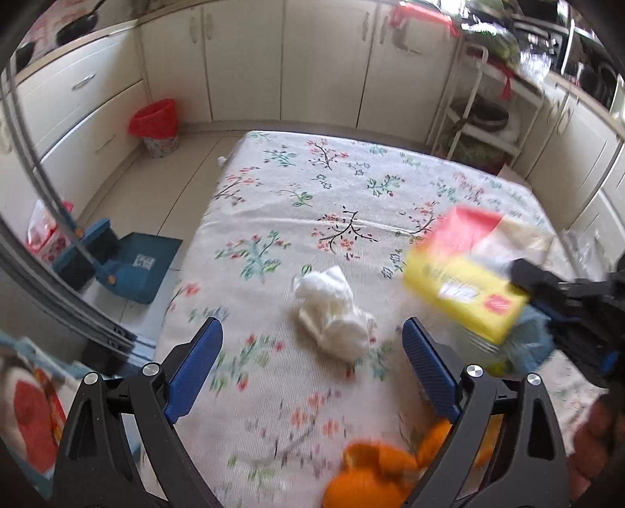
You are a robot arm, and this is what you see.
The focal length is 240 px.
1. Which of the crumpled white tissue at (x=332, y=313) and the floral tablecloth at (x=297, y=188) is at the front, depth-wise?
The crumpled white tissue.
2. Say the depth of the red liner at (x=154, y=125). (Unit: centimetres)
82.2 centimetres.
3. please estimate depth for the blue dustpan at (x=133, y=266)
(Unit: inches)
22.1 inches.
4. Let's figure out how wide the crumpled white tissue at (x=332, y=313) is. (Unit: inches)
1.4 inches.
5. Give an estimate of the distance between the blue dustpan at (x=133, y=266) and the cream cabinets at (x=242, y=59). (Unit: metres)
0.951 metres.
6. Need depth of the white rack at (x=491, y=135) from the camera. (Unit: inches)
27.0 inches.
